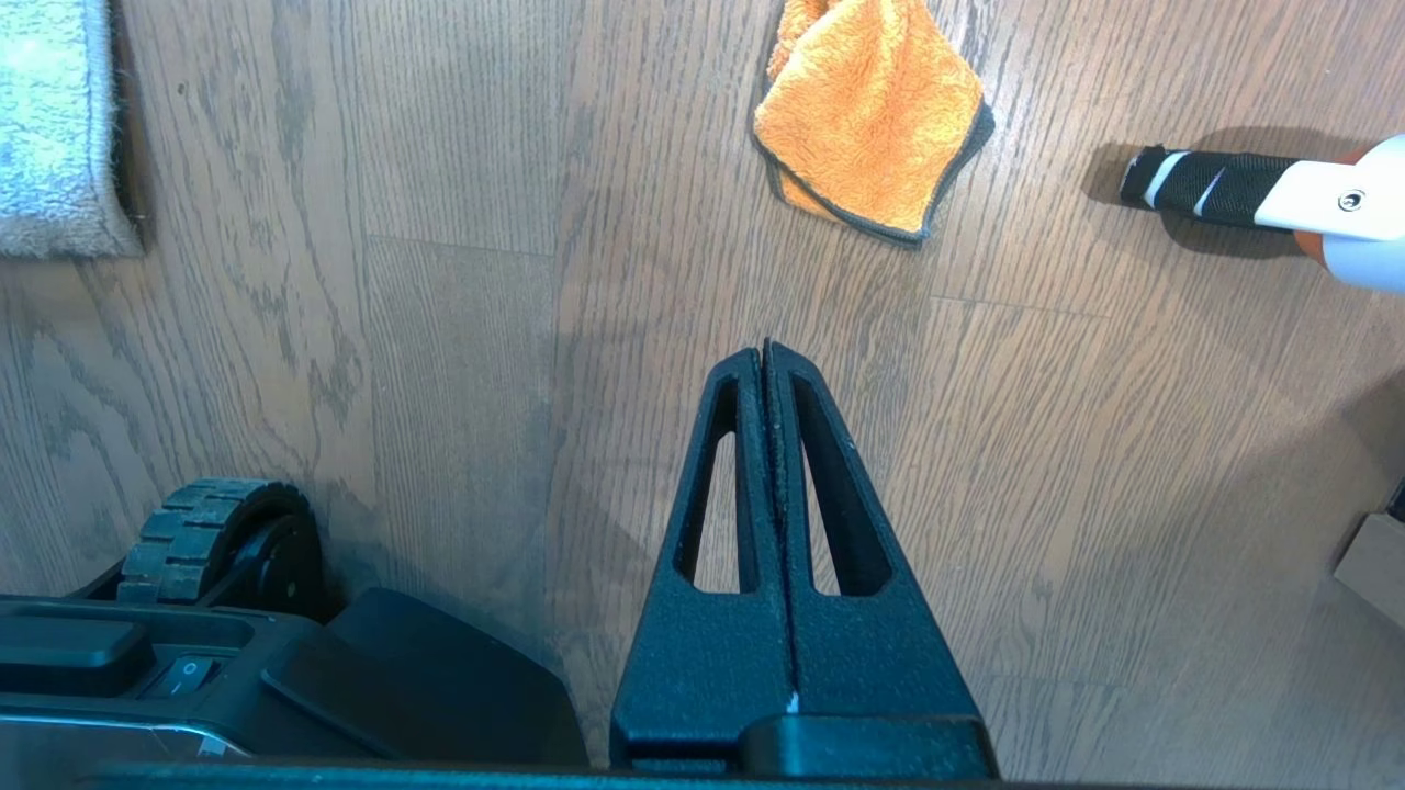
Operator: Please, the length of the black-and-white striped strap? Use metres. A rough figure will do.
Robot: 0.07
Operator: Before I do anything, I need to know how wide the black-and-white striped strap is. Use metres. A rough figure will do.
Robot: 0.03
